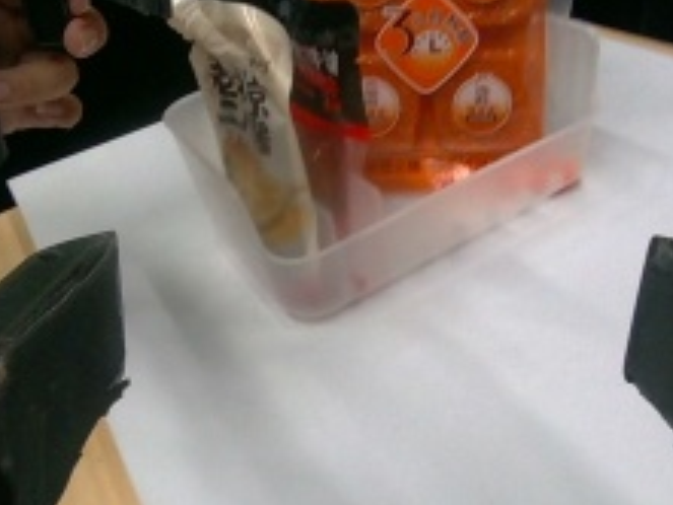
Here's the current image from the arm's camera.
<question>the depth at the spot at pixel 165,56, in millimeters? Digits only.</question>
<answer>1229</answer>
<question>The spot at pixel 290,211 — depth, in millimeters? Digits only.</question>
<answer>325</answer>
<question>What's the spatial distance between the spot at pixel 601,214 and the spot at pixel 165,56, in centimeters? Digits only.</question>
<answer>102.0</answer>
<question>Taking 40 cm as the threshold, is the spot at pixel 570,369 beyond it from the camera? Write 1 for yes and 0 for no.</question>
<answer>0</answer>
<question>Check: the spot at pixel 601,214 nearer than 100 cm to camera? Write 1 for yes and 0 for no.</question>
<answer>1</answer>
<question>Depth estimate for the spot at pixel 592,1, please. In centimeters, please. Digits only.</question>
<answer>161.1</answer>
